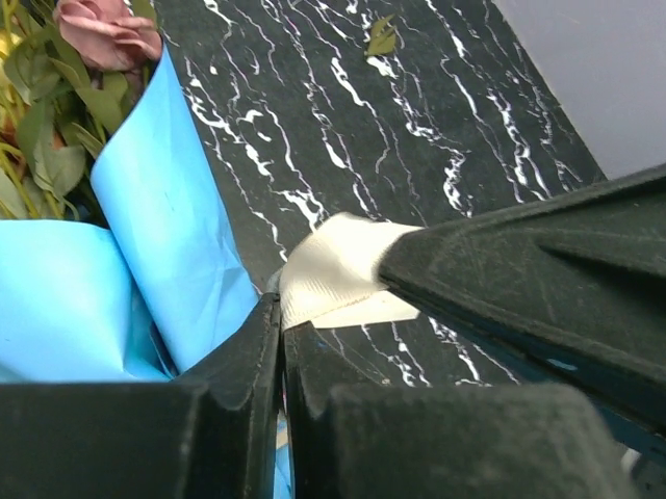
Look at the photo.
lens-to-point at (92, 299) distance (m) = 0.185
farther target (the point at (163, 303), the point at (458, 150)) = point at (458, 150)
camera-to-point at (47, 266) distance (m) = 0.179
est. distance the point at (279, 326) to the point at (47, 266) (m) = 0.124
